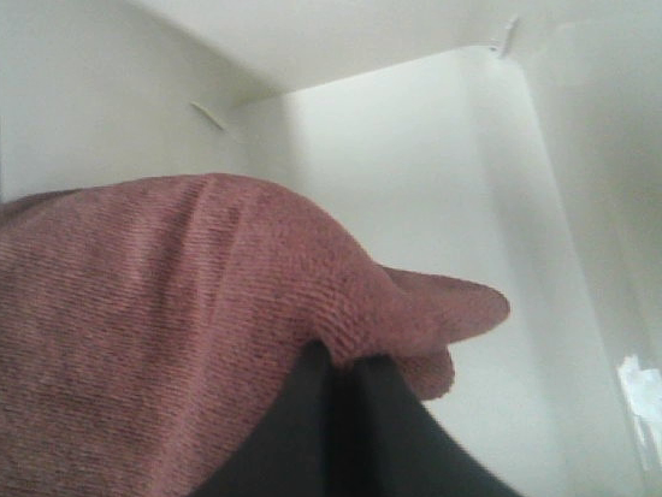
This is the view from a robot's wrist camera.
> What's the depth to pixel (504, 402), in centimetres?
36.3 centimetres.
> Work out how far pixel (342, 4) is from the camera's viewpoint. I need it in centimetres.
34.0 centimetres.
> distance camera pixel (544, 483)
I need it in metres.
0.354 metres.
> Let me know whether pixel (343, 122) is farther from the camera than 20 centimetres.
Yep.
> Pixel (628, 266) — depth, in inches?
14.1 inches.
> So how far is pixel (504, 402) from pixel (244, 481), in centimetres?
32.2 centimetres.
